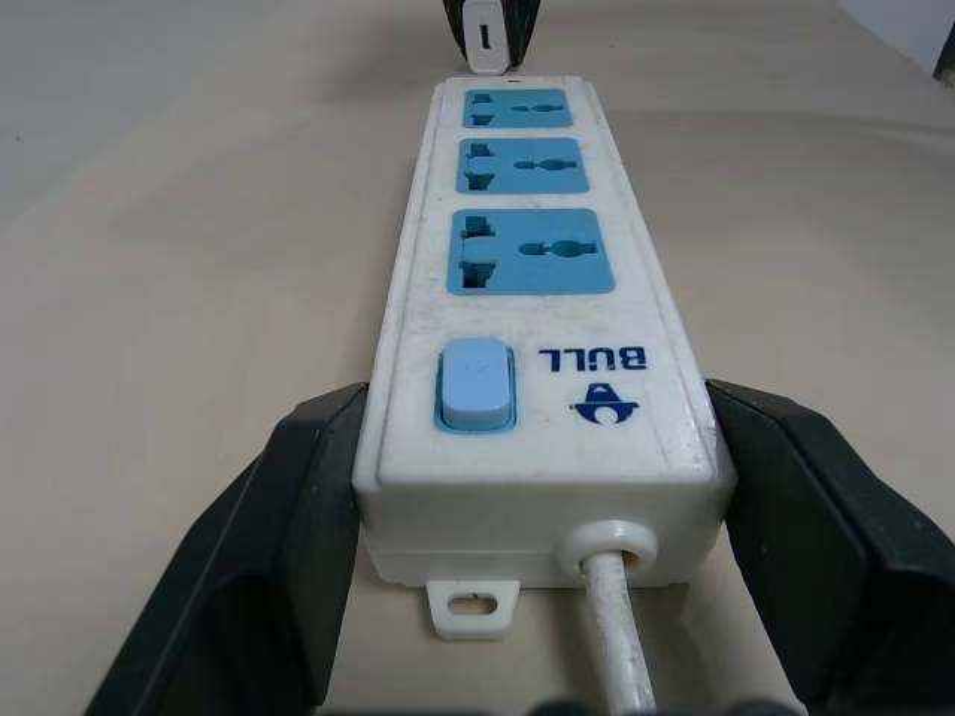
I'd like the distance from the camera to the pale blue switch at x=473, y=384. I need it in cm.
9
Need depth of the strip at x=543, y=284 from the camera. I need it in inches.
4
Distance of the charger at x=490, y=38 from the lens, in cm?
21
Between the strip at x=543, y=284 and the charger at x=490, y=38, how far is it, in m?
0.14
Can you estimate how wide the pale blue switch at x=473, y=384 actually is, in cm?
1
